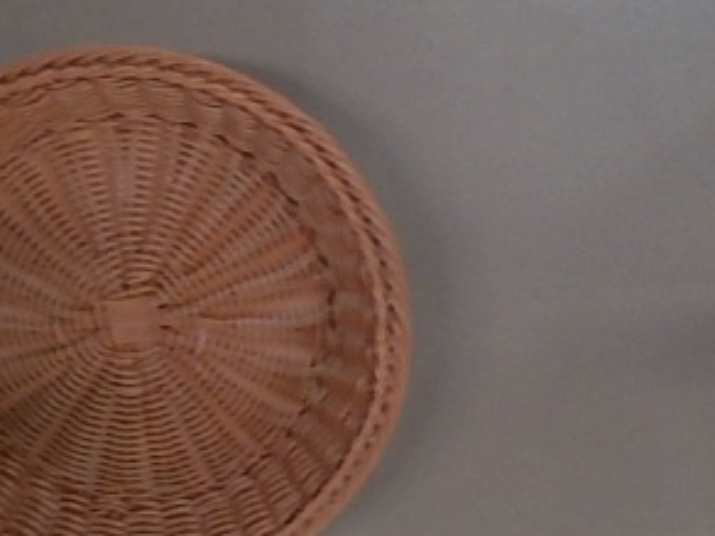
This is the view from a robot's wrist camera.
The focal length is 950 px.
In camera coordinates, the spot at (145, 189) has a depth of 49.7 cm.
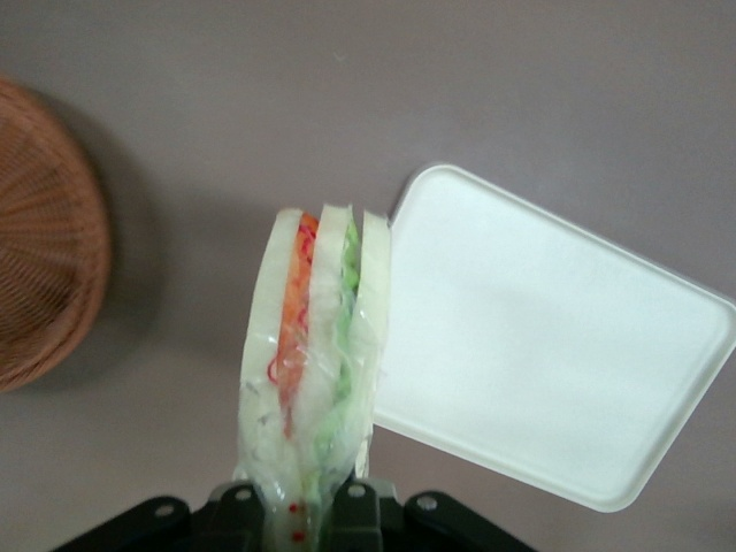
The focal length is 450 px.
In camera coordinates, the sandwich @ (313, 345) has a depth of 13.6 cm.
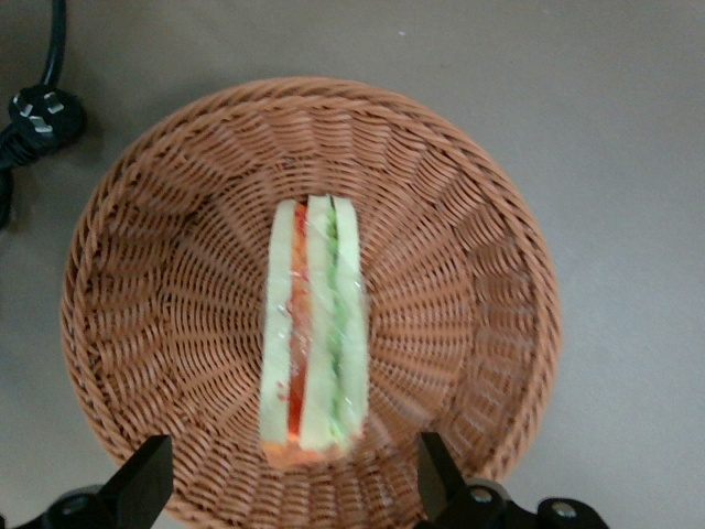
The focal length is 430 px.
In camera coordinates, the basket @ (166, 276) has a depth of 28.5 cm.
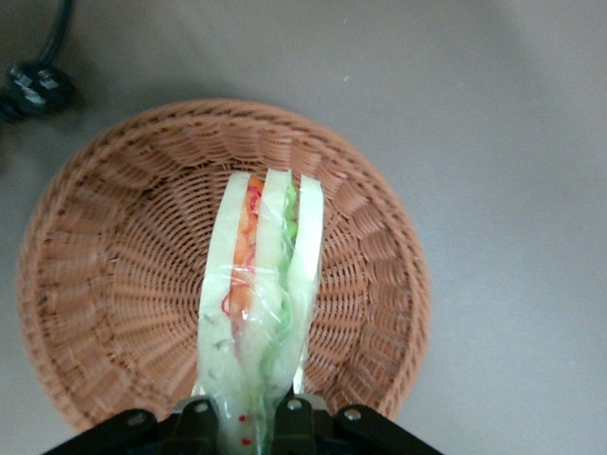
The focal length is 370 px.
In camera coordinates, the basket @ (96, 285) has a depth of 29.3 cm.
